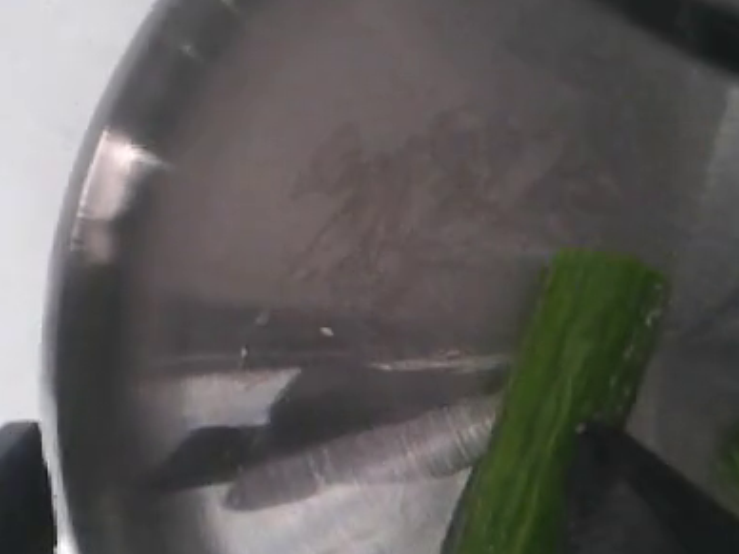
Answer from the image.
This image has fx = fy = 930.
1. What is the distance between the camera and the vegetable at <539, 492> (centimetres)? No need to be exact. Just the number.
17
2. what is distance of the plate at <320, 168> to the camera
Give it in centimetres. No need to be exact. Just the number.
21
3. Let me know the depth of the spot at <732, 202>. Give it in centimetres. No need to be exact. Just the number.
21
4. distance camera the spot at <610, 442>
Give it in centimetres. No need to be exact. Just the number.
11
5. Find the distance between the spot at <639, 301> and the camera. Give it in centimetres. No need to be exact. Just the number.
18
6. Checking: how far is the spot at <589, 549> from my camera right now (centimetres)? No need to be exact. Just the number.
11
7. Identify whichever of the spot at <659, 113> and the spot at <637, 277> lies farther from the camera.
spot at <659, 113>
8. Need depth of the spot at <324, 261> from the camera. Give it in centimetres. No need to be exact. Just the number.
21
